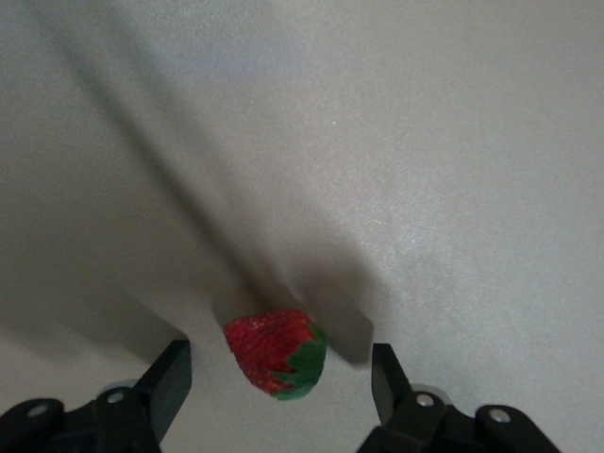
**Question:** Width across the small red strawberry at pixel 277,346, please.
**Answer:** ~0.033m.

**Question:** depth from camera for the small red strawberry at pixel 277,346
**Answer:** ~0.130m.

